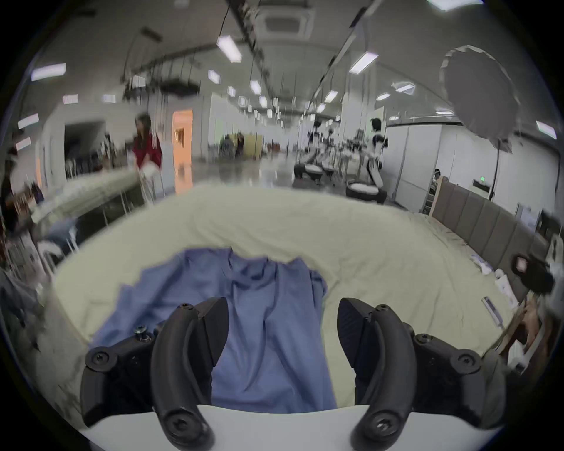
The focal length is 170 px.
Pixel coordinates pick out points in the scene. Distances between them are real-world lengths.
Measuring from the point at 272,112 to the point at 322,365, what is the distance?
8.875 meters

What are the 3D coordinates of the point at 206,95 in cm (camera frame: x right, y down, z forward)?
(-314.9, -545.1, 504.8)

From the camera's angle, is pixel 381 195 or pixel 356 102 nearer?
pixel 381 195

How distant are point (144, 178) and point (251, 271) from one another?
68.73 inches

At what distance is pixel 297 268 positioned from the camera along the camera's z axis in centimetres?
36.0

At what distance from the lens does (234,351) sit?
0.655 feet

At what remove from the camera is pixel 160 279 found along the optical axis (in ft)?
0.896

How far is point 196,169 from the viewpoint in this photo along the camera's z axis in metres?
4.935

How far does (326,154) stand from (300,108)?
12.638 ft

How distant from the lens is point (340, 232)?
2.035 ft

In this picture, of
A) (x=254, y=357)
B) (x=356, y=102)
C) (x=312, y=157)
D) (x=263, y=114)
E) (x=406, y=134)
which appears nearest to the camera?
(x=254, y=357)

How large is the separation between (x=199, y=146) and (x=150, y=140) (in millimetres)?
5778

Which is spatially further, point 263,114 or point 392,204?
point 263,114

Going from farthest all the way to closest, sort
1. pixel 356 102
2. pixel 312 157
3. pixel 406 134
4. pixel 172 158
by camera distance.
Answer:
pixel 356 102
pixel 312 157
pixel 406 134
pixel 172 158

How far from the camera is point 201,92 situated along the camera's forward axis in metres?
5.323

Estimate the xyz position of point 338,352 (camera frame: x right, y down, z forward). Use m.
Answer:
(0.092, 0.208, 0.212)

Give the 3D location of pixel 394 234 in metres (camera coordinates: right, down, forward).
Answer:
(0.524, 0.037, 0.669)

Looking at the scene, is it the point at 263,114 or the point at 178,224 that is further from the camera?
the point at 263,114

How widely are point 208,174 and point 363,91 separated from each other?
6.199 meters

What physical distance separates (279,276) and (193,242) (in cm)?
28.7

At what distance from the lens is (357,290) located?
0.346 m

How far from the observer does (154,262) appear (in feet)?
1.125

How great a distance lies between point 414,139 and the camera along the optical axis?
234.9 centimetres
